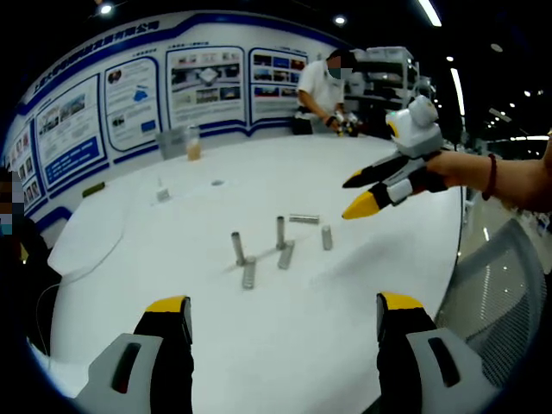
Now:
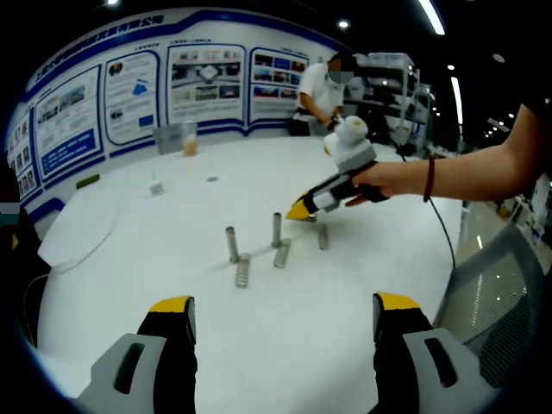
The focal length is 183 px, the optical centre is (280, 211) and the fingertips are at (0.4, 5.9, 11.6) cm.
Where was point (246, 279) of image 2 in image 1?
[252, 281]
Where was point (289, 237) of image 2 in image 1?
[292, 239]
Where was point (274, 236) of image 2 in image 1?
[278, 239]
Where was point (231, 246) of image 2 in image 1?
[237, 250]
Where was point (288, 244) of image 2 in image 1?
[292, 246]
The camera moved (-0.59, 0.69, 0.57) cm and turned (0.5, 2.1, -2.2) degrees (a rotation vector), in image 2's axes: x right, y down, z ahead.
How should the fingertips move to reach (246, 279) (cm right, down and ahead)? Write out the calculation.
In image 1: (252, 281)
Lens distortion: small
Without the rotation = (252, 281) rotated by (-0.5, -2.1, 2.2) degrees = (242, 282)
Parallax in x = 242 - 246 = -4 px, too small to triangulate
Estimated depth ≈ 22.8 cm
Right of the camera ≈ -4.5 cm
Down from the camera ≈ 9.0 cm
From the fingertips = (right, down, depth) - fingertips = (-4.5, 9.0, 22.8) - (0.4, 5.9, 11.6) = (-4.9, 3.1, 11.2) cm
If I closed now, would that point be between the fingertips? no
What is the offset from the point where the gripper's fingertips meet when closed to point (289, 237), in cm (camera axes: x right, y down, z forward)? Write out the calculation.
In image 1: (292, 239)
Lens distortion: small
Without the rotation = (292, 239) rotated by (-0.5, -2.1, 2.2) degrees = (284, 241)
Parallax in x = 284 - 289 = -5 px, too small to triangulate
Estimated depth ≈ 30.7 cm
Right of the camera = (x - centre x) * depth / focal length = (289 - 280) * 30.7 / 183 = 1.5 cm
Down from the camera = (y - centre y) * depth / focal length = (237 - 211) * 30.7 / 183 = 4.4 cm
From the fingertips = (right, down, depth) - fingertips = (1.5, 4.4, 30.7) - (0.4, 5.9, 11.6) = (1.1, -1.5, 19.1) cm
If I closed now, would that point be between the fingertips? no
